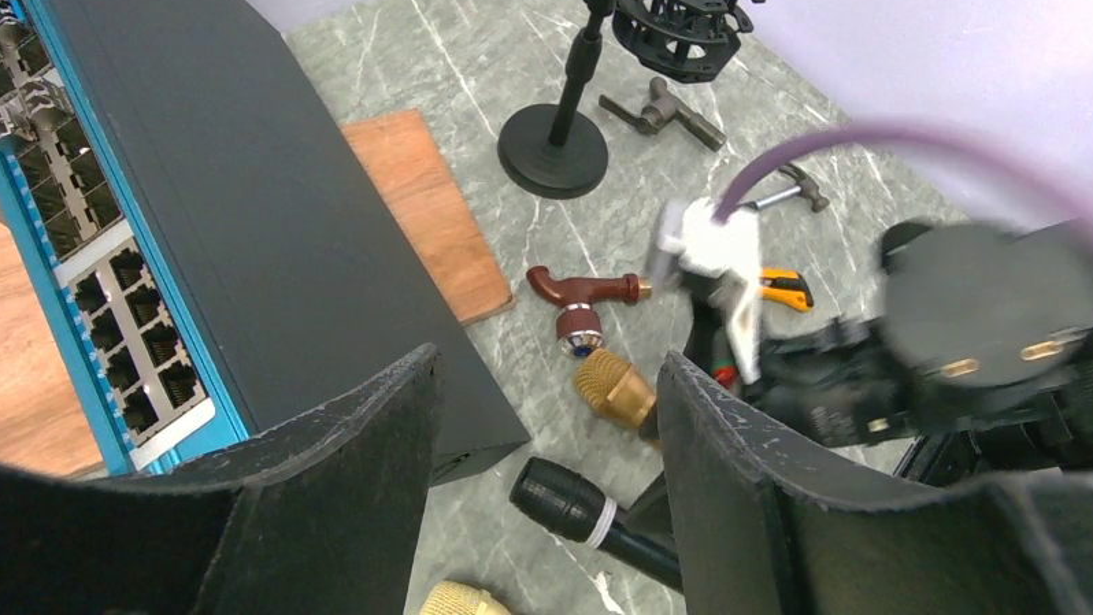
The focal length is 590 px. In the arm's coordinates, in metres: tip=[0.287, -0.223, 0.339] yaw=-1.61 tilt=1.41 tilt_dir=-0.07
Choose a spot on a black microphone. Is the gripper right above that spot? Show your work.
Black microphone: pixel (578, 499)
Spot straight below the gripper: (470, 533)
Offset right in the image ≈ 0.070 m
Offset up in the image ≈ 0.021 m
Image right, in the arm's axes = (cos(yaw), sin(yaw)) = (cos(-1.61), sin(-1.61)) = (-0.039, -0.999)
Image up, in the arm's axes = (-sin(yaw), cos(yaw)) = (0.999, -0.039)
Move = offset right * image right + offset up * image up = 0.070 * (-0.039, -0.999) + 0.021 * (0.999, -0.039) = (0.018, -0.071) m
Target = tip + move = (0.287, -0.223) + (0.018, -0.071) = (0.305, -0.294) m
Length of the move = sqrt(0.018^2 + (-0.071)^2) = 0.073 m
Lined up (within 0.02 m)? 0.073 >= 0.02, so no
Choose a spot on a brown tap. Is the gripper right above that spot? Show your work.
Brown tap: pixel (585, 293)
Spot straight below the gripper: (470, 533)
Offset right in the image ≈ 0.078 m
Offset up in the image ≈ 0.192 m
Image right, in the arm's axes = (cos(yaw), sin(yaw)) = (cos(-1.61), sin(-1.61)) = (-0.039, -0.999)
Image up, in the arm's axes = (-sin(yaw), cos(yaw)) = (0.999, -0.039)
Move = offset right * image right + offset up * image up = 0.078 * (-0.039, -0.999) + 0.192 * (0.999, -0.039) = (0.189, -0.085) m
Target = tip + move = (0.287, -0.223) + (0.189, -0.085) = (0.476, -0.308) m
Length of the move = sqrt(0.189^2 + (-0.085)^2) = 0.207 m
Lined up (within 0.02 m)? 0.207 >= 0.02, so no
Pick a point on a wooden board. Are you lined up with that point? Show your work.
Wooden board: pixel (429, 212)
Spot straight below the gripper: (470, 533)
Offset right in the image ≈ -0.062 m
Offset up in the image ≈ 0.257 m
Image right, in the arm's axes = (cos(yaw), sin(yaw)) = (cos(-1.61), sin(-1.61)) = (-0.039, -0.999)
Image up, in the arm's axes = (-sin(yaw), cos(yaw)) = (0.999, -0.039)
Move = offset right * image right + offset up * image up = -0.062 * (-0.039, -0.999) + 0.257 * (0.999, -0.039) = (0.259, 0.052) m
Target = tip + move = (0.287, -0.223) + (0.259, 0.052) = (0.546, -0.171) m
Length of the move = sqrt(0.259^2 + 0.052^2) = 0.264 m
Lined up (within 0.02 m)? 0.264 >= 0.02, so no
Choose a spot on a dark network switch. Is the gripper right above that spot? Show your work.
Dark network switch: pixel (229, 206)
Spot straight below the gripper: (470, 533)
Offset right in the image ≈ -0.117 m
Offset up in the image ≈ 0.083 m
Image right, in the arm's axes = (cos(yaw), sin(yaw)) = (cos(-1.61), sin(-1.61)) = (-0.039, -0.999)
Image up, in the arm's axes = (-sin(yaw), cos(yaw)) = (0.999, -0.039)
Move = offset right * image right + offset up * image up = -0.117 * (-0.039, -0.999) + 0.083 * (0.999, -0.039) = (0.087, 0.114) m
Target = tip + move = (0.287, -0.223) + (0.087, 0.114) = (0.374, -0.109) m
Length of the move = sqrt(0.087^2 + 0.114^2) = 0.143 m
Lined up (within 0.02 m)? 0.143 >= 0.02, so no
